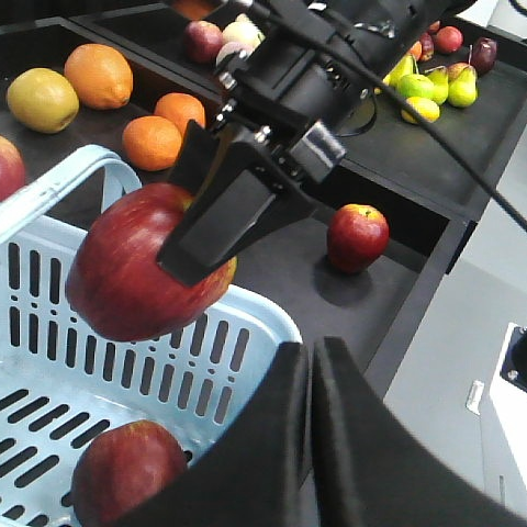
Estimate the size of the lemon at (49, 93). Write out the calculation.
Real span ~ 7.9 cm
Edge pixels: (21, 122), (65, 78)
Apparent span = sqrt((65 - 21)**2 + (122 - 78)**2) = 62 px
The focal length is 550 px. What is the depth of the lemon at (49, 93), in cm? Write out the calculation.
Depth = focal length * real span / apparent span = 550 * 7.9 / 62 = 70.1 cm
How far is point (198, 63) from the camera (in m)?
1.08
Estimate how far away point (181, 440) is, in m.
0.46
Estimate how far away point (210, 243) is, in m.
0.27
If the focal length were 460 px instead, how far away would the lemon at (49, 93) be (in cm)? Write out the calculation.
Depth = focal length * real span / apparent span = 460 * 7.9 / 62 = 58.6 cm
